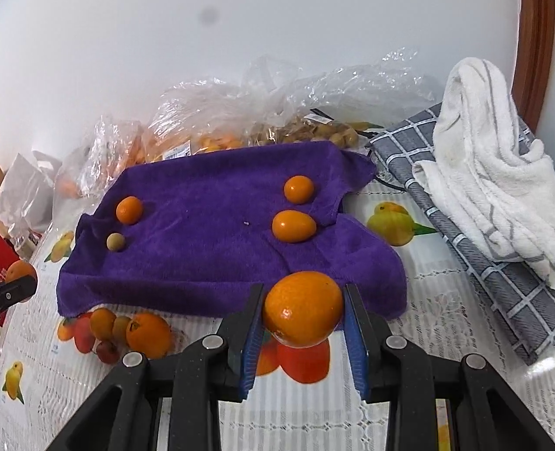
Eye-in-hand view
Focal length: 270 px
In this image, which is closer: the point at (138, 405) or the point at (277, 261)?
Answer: Should be the point at (138, 405).
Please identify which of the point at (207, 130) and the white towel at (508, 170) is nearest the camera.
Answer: The nearer one is the white towel at (508, 170).
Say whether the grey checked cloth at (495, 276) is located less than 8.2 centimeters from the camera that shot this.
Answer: No.
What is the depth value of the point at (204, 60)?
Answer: It's roughly 37.6 centimeters from the lens.
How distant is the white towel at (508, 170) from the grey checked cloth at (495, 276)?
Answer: Close to 9.3 centimeters.
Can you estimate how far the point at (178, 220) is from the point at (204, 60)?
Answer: I get 27.3 centimeters.
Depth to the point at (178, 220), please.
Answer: Depth: 31.9 centimeters.
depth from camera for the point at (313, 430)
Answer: 15.0 centimeters.
